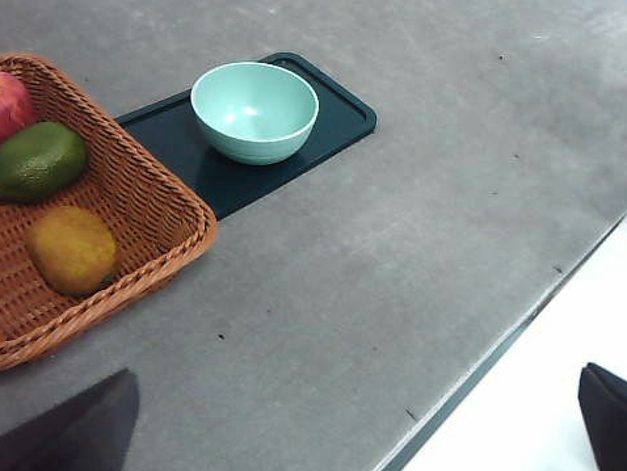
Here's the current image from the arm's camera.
Does hugging the left side of the frame give less or more clearance from the orange-brown fruit at (74,251) than hugging the right side? -> less
If a hook dragged the orange-brown fruit at (74,251) horizontally until it reached the nearer side edge of the picture, would it move left or right? -> left
